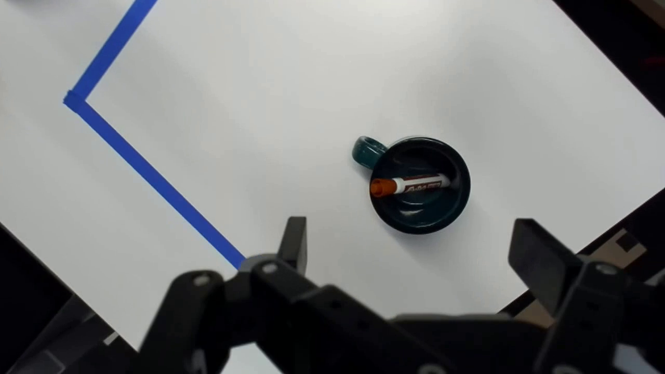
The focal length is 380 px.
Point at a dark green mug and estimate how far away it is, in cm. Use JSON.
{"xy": [428, 214], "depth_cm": 43.3}
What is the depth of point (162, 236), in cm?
56.3
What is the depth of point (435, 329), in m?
0.09
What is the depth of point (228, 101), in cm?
50.9
